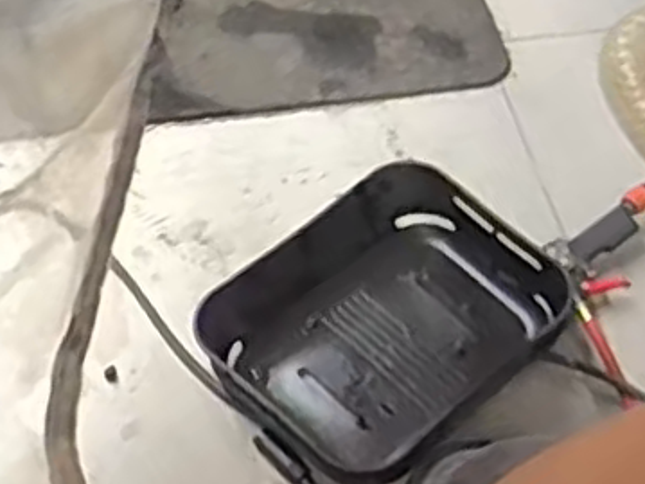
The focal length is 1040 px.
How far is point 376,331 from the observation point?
3.539ft

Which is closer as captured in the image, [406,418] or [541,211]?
[406,418]

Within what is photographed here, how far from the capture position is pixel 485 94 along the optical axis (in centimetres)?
136.4

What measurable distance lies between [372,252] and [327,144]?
20.6 centimetres

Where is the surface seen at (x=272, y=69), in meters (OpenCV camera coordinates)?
(-0.065, -0.224, 1.358)

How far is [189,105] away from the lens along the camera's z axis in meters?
1.298

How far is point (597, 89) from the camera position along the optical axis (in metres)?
1.337

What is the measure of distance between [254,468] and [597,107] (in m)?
0.647

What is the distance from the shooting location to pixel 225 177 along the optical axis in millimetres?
1251

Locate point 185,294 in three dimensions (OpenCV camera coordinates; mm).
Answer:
(-147, 56, 1120)

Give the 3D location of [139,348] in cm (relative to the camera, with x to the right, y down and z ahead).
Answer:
(-19.1, 11.1, 108.0)

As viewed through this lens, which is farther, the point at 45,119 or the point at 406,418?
the point at 406,418

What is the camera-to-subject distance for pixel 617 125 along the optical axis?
51.91 inches

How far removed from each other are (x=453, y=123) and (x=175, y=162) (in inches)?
13.77

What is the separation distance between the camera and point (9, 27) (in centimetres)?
63.8

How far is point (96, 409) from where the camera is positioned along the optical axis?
1.027 meters

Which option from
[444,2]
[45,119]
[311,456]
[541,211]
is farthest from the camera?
[444,2]

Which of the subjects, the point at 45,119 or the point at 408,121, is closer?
the point at 45,119

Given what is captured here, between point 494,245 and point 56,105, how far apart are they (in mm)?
547

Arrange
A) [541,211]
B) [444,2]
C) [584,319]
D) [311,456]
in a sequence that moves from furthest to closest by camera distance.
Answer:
[444,2] > [541,211] > [584,319] > [311,456]

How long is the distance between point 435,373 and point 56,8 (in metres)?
0.547

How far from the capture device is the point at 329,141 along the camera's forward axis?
1.292 m

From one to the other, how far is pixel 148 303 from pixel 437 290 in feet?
1.016
